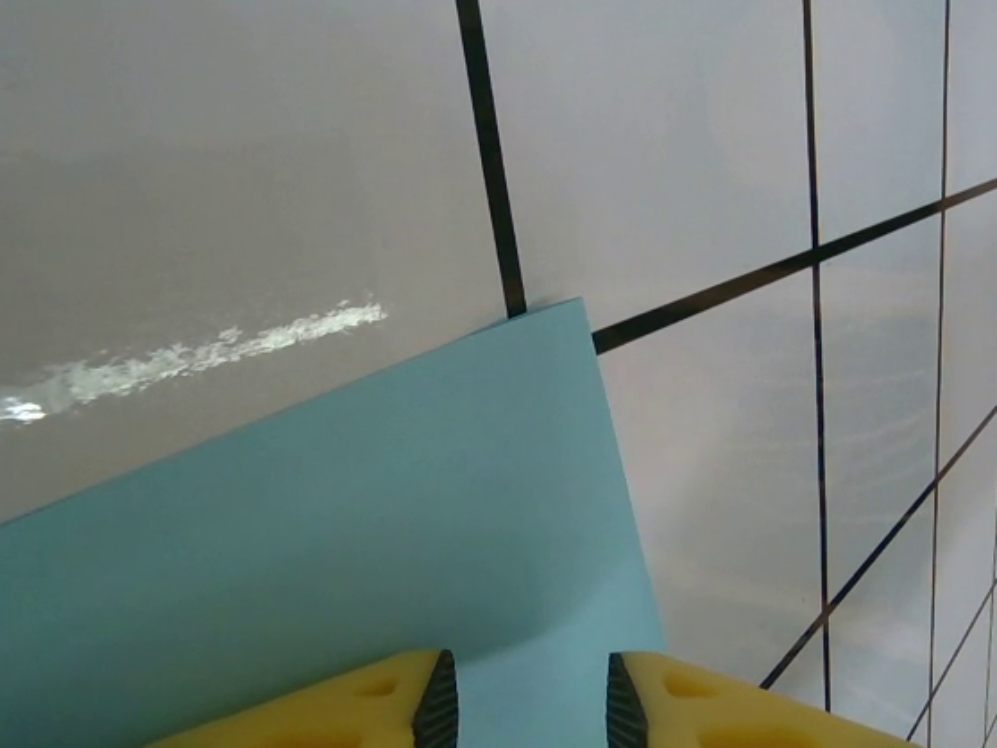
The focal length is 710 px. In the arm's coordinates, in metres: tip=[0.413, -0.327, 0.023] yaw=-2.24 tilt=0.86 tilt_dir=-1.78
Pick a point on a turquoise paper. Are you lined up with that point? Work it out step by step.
Turquoise paper: pixel (439, 501)
Where the gripper would land, going straight down: (469, 654)
Gap right in the picture ≈ -0.005 m
Gap up in the picture ≈ 0.023 m
Picture right, in the arm's axes = (cos(yaw), sin(yaw)) = (cos(-2.24), sin(-2.24)) = (-0.620, -0.784)
Picture up, in the arm's axes = (-sin(yaw), cos(yaw)) = (0.784, -0.620)
Move = gap right × picture right + gap up × picture up = -0.005 × (-0.620, -0.784) + 0.023 × (0.784, -0.620) = (0.021, -0.010) m
New position = tip + move = (0.413, -0.327) + (0.021, -0.010) = (0.434, -0.337) m
Length of the move = √(0.021² + (-0.010)²) = 0.023 m
Lined up (within 0.02 m)? 0.023 ≥ 0.02, so no
